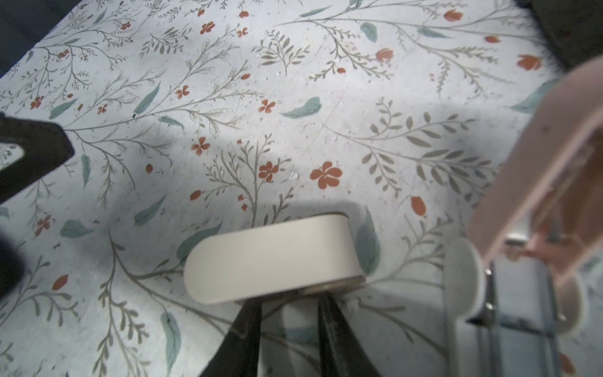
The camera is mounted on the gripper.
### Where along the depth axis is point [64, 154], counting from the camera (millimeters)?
98 millimetres.

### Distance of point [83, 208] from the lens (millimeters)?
156 millimetres.

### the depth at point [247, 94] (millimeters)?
163 millimetres.

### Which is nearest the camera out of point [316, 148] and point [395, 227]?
Point [395, 227].

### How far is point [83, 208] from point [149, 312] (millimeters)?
99 millimetres.

